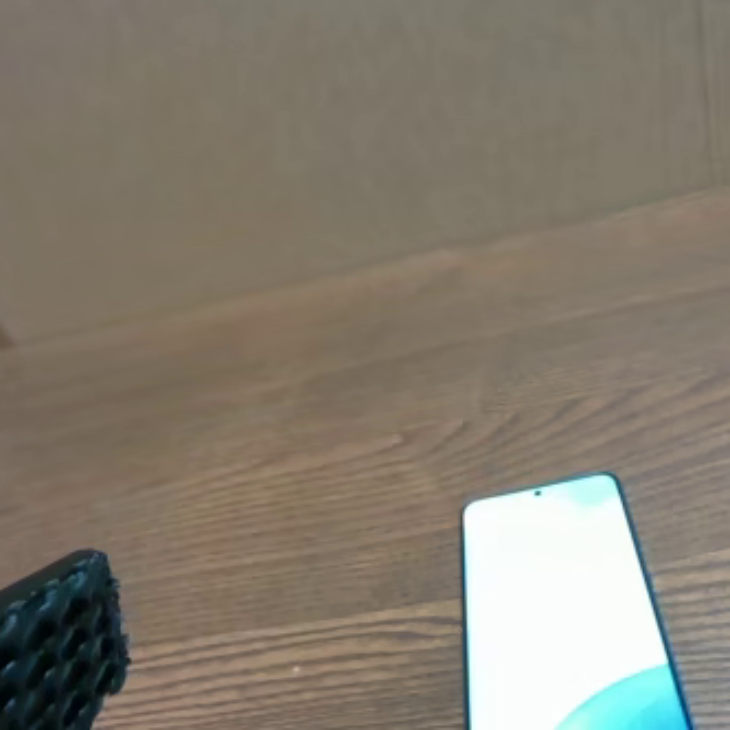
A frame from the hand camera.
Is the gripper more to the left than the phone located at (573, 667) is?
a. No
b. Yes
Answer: b
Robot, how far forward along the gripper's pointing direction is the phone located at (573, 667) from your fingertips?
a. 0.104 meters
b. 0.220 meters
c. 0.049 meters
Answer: a
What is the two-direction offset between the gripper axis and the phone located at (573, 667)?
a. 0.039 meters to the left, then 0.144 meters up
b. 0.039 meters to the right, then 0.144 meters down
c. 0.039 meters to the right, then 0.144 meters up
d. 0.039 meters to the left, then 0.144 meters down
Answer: b
